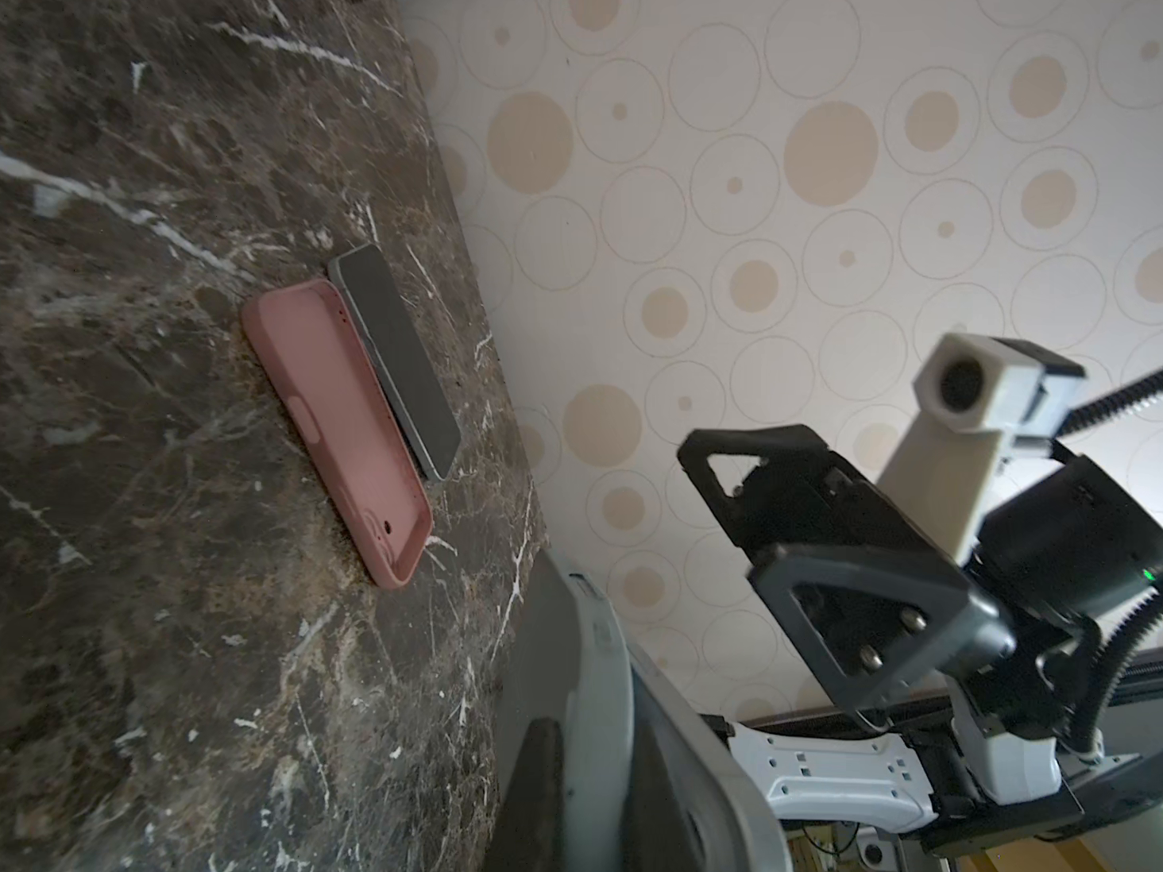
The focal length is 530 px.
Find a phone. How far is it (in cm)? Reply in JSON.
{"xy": [361, 275], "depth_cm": 32.8}
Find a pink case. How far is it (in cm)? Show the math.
Location: (298, 326)
Edge pixels: (282, 289), (410, 577)
Apparent size = √((410 − 282)² + (577 − 289)²) = 315 px
Actual size ≈ 15.2 cm
Depth = focal length × actual size / apparent size = 530 × 15.2 / 315 = 25.6 cm
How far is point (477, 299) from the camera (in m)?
0.59
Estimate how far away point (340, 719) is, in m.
0.23
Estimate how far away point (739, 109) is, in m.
0.62
